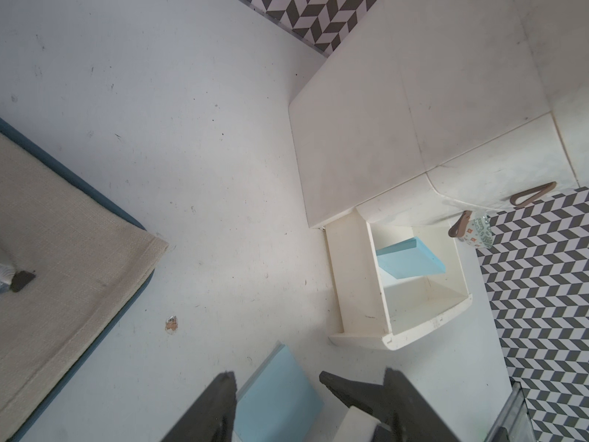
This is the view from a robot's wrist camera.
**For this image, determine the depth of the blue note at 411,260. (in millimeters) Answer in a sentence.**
The depth of the blue note at 411,260 is 333 millimeters.

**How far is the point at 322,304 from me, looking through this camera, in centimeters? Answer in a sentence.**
From the lens, the point at 322,304 is about 29.9 centimeters away.

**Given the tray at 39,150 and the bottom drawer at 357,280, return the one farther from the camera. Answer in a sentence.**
Out of the tray at 39,150 and the bottom drawer at 357,280, the one further from the camera is the bottom drawer.

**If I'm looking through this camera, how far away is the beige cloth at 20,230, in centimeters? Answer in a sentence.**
The camera sees the beige cloth at 20,230 at a depth of 16.1 centimeters.

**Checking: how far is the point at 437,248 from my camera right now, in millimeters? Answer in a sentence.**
From the lens, the point at 437,248 is about 434 millimeters away.

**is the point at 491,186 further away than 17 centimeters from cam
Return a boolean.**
True

